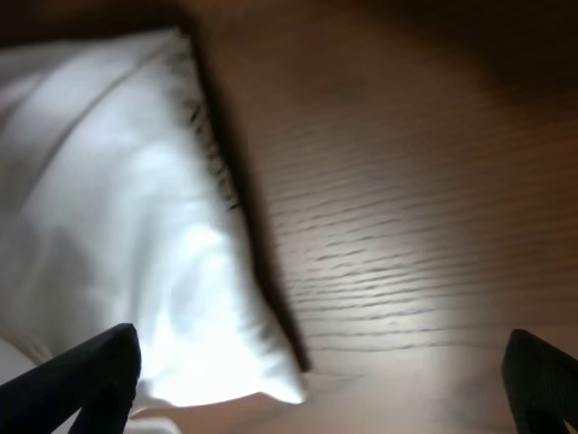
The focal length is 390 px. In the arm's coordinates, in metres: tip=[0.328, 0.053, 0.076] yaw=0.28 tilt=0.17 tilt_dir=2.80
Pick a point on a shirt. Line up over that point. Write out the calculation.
Shirt: at (84, 205)
Where the gripper would land: (349, 228)
Gap right in the image: about -0.122 m
Gap up in the image: about 0.010 m
Image right, in the arm's axes = (cos(yaw), sin(yaw)) = (cos(0.28), sin(0.28)) = (0.961, 0.276)
Image up, in the arm's axes = (-sin(yaw), cos(yaw)) = (-0.276, 0.961)
Move = gap right * image right + gap up * image up = -0.122 * (0.961, 0.276) + 0.010 * (-0.276, 0.961) = (-0.120, -0.024) m
Goal = tip + move = (0.328, 0.053) + (-0.120, -0.024) = (0.208, 0.029) m
Distance to move = sqrt((-0.120)^2 + (-0.024)^2) = 0.122 m
Already lined up (within 0.02 m)? 0.122 >= 0.02, so no
